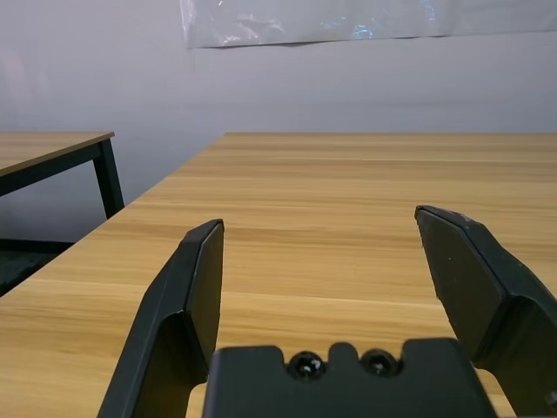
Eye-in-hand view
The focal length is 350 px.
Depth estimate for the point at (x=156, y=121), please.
1271 millimetres
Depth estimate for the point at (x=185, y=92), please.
1198 millimetres
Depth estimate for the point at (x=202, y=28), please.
1072 millimetres
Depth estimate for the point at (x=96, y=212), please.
1475 millimetres
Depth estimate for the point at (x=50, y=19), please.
1188 millimetres
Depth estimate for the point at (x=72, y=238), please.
1559 millimetres
